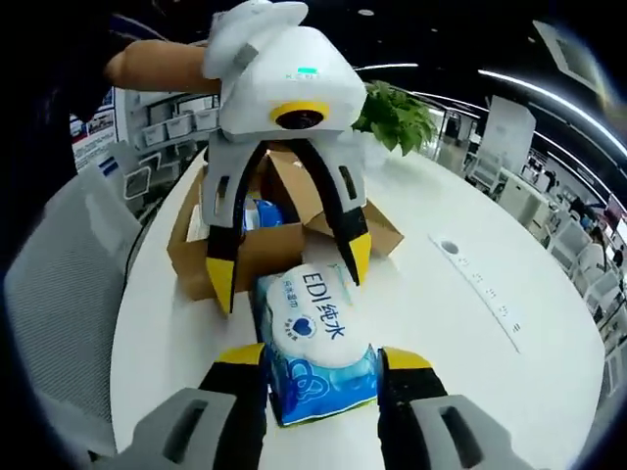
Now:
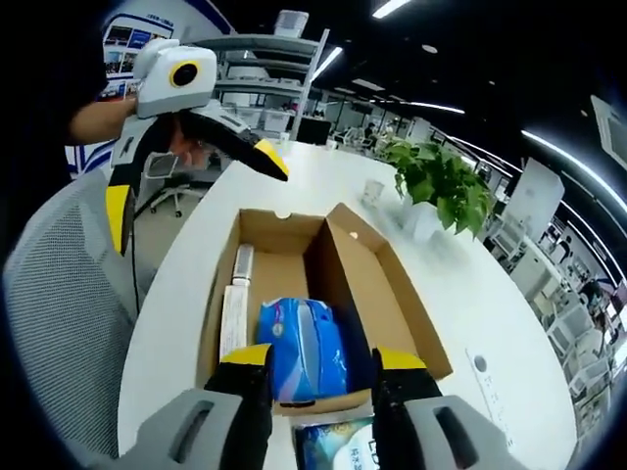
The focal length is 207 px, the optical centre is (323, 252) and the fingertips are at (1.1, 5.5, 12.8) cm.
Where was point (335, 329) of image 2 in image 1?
[276, 213]
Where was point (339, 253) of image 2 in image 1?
[281, 176]
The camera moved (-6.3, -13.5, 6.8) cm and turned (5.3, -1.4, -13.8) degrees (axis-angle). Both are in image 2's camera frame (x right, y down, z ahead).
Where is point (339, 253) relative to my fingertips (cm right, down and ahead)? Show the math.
In image 1: (281, 176)
Lens distortion: too large to triangulate
Estimated depth: about 29.3 cm
Right of the camera = (x - centre x) * depth / focal length = (339 - 323) * 29.3 / 207 = 2.3 cm
Down from the camera = (y - centre y) * depth / focal length = (253 - 252) * 29.3 / 207 = 0.1 cm
Offset = (right, down, depth) - fingertips = (2.3, 0.1, 29.3) - (1.1, 5.5, 12.8) = (1.2, -5.4, 16.5) cm
If I closed now, would that point be between the fingertips? no
